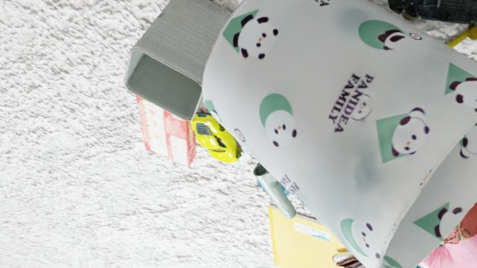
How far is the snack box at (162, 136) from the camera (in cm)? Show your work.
Endpoints: (137, 96), (189, 166)
Physical size ≈ 12.6 cm
Apparent size = √((189 - 137)² + (166 - 96)²) = 87 px
Focal length ≈ 790 px
Distance from the camera = focal length · physical size / apparent size = 790 · 12.6 / 87 = 114.4 cm
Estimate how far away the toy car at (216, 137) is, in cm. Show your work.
Endpoints: (193, 116), (237, 161)
Physical size ≈ 9.0 cm
Apparent size = √((237 - 193)² + (161 - 116)²) = 63 px
Distance from the camera = focal length · physical size / apparent size = 790 · 9.0 / 63 = 112.9 cm
